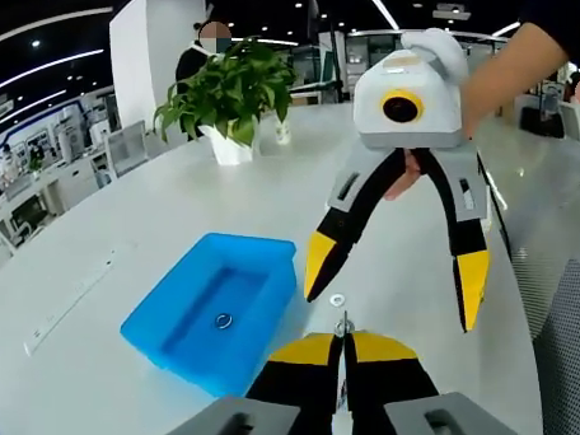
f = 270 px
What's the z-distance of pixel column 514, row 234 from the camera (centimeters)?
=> 27.3
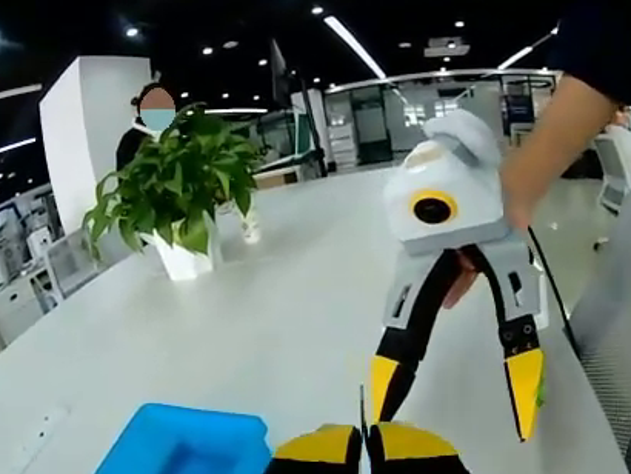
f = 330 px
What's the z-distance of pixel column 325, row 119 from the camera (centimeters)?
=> 568.8
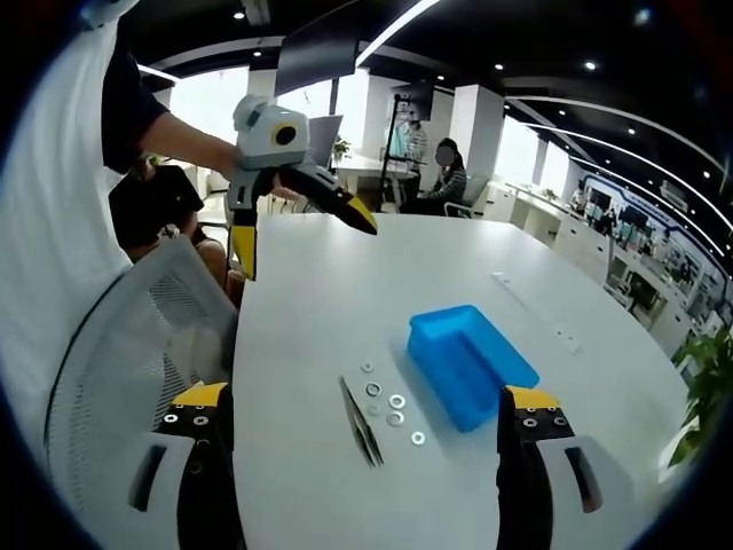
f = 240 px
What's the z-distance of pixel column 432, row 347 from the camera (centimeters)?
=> 27.8
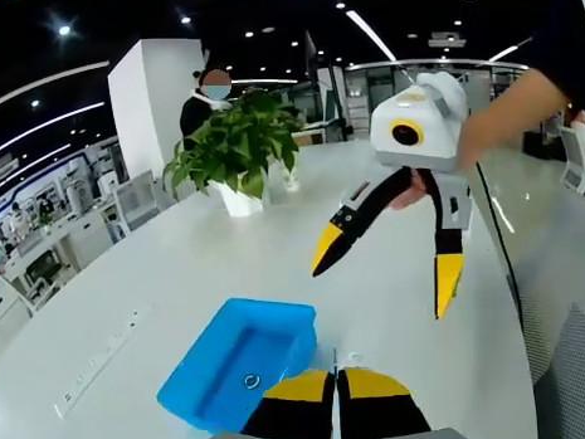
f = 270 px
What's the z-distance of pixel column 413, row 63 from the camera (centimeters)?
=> 473.0
